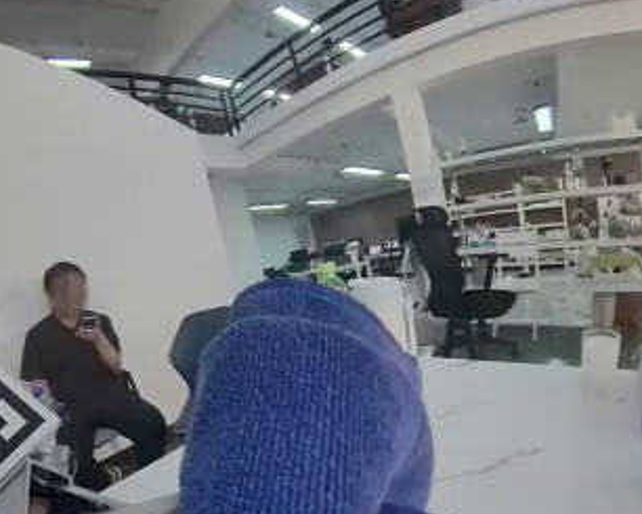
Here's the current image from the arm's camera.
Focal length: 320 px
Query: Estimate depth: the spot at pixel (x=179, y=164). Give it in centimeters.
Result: It's 212.0 cm away.
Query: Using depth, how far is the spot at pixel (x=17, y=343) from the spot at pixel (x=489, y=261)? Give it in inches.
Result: It's about 119.2 in.
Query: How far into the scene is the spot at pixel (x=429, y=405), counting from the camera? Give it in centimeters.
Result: Around 42.8 cm.
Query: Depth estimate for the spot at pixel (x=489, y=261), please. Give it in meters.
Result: Looks like 2.340 m.
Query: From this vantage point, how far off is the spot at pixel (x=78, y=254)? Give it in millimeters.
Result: About 1454 mm from the camera.
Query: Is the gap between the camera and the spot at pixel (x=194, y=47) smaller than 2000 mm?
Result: No.
